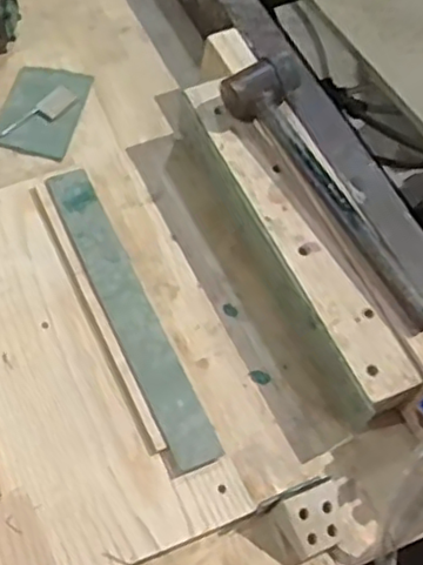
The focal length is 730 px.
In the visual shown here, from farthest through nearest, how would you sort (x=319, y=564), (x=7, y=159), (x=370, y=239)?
(x=7, y=159) > (x=370, y=239) > (x=319, y=564)

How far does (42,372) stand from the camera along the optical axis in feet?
2.314

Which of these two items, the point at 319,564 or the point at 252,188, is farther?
the point at 252,188

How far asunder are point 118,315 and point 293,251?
0.610ft

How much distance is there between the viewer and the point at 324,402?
75.3cm

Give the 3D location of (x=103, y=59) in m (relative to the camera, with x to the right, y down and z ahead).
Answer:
(-0.140, -0.284, 0.939)

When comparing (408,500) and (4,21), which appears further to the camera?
(4,21)

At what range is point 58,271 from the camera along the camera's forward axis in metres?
0.761

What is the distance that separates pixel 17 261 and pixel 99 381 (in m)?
0.162

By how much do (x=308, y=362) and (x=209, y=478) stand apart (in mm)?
163

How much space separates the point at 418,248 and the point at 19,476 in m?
0.444

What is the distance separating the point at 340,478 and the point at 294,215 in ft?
0.869

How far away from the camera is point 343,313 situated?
722 millimetres

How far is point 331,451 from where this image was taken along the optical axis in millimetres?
724

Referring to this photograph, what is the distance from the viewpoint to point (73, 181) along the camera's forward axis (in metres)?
0.805

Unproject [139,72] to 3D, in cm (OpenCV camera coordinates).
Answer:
(-9.4, -26.5, 93.5)

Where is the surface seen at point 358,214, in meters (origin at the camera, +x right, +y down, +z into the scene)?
(0.142, -0.066, 0.756)

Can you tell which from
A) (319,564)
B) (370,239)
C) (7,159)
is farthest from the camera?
(7,159)

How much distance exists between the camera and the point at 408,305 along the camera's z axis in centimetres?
71.4

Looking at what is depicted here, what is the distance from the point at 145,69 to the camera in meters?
0.937

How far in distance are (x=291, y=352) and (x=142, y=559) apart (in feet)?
0.858

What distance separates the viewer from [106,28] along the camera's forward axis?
3.149 ft

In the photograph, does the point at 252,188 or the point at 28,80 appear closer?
the point at 252,188
